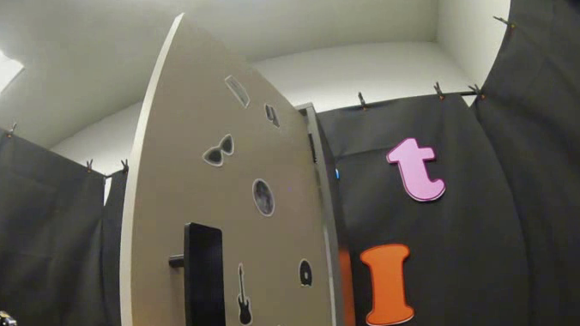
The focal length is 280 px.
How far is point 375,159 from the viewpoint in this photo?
969mm

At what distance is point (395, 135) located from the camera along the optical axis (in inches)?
39.37

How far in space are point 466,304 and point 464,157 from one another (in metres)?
0.570

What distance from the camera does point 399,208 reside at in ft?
2.805

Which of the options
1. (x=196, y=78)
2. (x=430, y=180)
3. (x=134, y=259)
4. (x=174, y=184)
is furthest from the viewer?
(x=430, y=180)

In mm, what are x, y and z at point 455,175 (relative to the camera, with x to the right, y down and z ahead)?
(584, 16, 852)

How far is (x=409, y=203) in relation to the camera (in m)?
0.853

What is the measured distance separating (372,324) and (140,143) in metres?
0.842

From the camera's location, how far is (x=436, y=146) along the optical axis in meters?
0.929

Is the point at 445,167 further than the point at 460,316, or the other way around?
the point at 445,167

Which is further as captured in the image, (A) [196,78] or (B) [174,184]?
(A) [196,78]

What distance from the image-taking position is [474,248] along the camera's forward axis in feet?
2.331

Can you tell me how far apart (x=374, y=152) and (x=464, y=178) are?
350 mm

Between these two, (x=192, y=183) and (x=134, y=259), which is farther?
(x=192, y=183)

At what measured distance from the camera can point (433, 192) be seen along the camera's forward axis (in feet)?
2.780

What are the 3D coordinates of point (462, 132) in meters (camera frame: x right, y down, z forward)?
(0.667, -0.171, 0.924)

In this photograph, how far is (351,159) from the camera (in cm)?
99.4

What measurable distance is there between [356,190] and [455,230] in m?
0.375

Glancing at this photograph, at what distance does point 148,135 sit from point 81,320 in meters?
0.949

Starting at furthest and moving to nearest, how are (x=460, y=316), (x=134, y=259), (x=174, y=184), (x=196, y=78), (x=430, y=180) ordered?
(x=430, y=180), (x=460, y=316), (x=196, y=78), (x=174, y=184), (x=134, y=259)

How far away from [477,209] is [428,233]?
21.0cm

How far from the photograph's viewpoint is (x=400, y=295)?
0.707m

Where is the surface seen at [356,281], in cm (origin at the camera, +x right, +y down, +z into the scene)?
(22.0, 40.8, 76.9)
